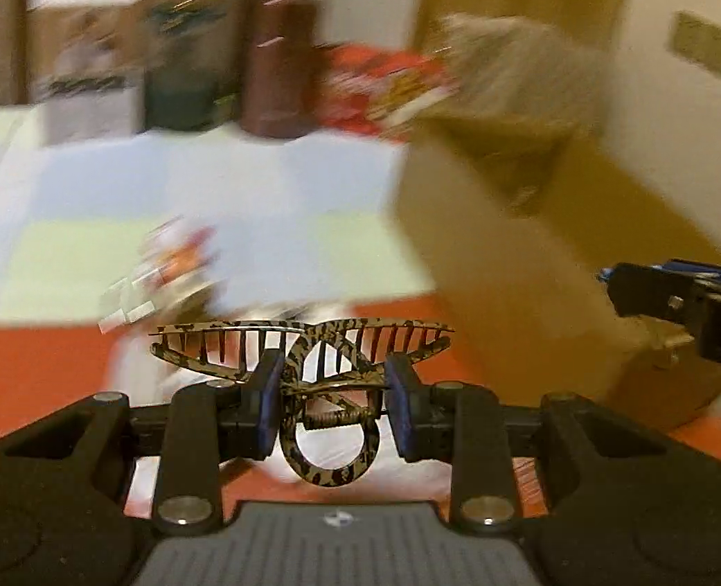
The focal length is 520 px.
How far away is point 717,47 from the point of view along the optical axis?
71.2cm

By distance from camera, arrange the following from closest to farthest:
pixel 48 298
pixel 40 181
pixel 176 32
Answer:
1. pixel 48 298
2. pixel 40 181
3. pixel 176 32

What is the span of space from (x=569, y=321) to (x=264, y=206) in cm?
34.6

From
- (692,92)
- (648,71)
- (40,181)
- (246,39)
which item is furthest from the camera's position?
(648,71)

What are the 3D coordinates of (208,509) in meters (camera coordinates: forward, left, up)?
(0.064, 0.020, -0.030)

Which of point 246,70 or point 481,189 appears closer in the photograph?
point 481,189

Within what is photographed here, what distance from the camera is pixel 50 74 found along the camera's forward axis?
48.3 cm

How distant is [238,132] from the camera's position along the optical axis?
0.66 meters

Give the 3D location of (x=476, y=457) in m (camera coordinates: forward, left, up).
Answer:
(0.078, -0.018, -0.026)

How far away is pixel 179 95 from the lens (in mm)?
591

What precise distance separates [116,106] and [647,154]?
96.6 centimetres

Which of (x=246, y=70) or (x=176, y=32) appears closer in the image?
(x=176, y=32)

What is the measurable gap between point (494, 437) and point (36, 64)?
61.5 centimetres

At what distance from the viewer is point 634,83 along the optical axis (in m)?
0.91

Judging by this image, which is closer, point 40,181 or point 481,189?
point 481,189

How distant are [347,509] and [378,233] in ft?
1.57

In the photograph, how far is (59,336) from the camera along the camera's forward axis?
0.34m

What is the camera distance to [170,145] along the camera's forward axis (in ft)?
1.96

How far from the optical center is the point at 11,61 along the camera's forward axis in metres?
1.09

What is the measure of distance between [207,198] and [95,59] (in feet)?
0.73

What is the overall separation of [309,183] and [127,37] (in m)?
0.28

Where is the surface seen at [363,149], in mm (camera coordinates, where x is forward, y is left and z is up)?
(684, -5, 193)

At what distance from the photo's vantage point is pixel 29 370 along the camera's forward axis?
31.3cm
